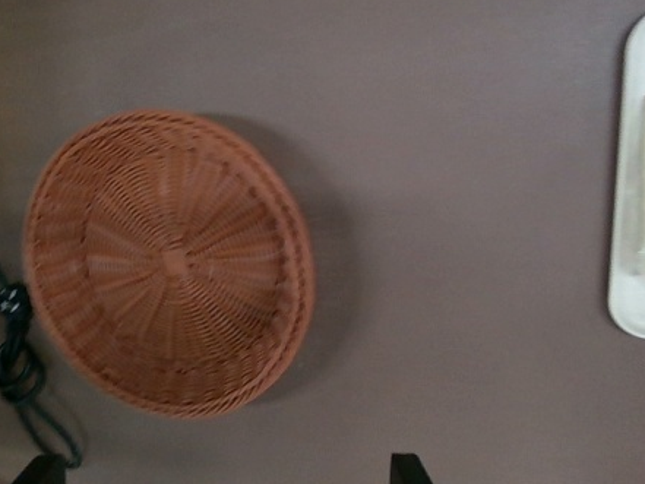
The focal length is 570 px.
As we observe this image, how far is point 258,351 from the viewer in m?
0.54

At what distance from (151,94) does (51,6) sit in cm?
13.6

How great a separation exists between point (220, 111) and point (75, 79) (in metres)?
0.16

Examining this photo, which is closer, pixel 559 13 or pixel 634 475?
pixel 559 13

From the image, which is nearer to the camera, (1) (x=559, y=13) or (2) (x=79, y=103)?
(1) (x=559, y=13)

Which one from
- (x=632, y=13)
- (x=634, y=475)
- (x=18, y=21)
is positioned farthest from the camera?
(x=18, y=21)

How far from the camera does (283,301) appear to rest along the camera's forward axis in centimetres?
52.9

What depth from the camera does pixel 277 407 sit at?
0.58 meters

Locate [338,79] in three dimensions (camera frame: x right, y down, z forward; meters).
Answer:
(0.014, -0.144, 0.501)

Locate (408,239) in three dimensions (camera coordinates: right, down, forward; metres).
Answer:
(0.078, -0.003, 0.517)

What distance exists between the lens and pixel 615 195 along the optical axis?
0.47 meters

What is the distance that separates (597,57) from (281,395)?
417 millimetres

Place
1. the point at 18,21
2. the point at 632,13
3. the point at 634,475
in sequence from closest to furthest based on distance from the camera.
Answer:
the point at 632,13 < the point at 634,475 < the point at 18,21

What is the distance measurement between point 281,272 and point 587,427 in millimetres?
308

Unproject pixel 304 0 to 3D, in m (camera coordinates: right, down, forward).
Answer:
(-0.016, -0.212, 0.494)

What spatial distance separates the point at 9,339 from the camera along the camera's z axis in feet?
2.02

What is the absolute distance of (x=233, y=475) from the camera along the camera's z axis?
23.93 inches

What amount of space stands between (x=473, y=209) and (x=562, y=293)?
0.344 ft

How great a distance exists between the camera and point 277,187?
0.48 meters

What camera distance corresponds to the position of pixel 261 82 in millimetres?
516

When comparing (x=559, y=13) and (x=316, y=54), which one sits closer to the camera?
(x=559, y=13)

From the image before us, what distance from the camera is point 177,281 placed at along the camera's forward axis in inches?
22.11

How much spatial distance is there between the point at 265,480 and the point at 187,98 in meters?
0.40
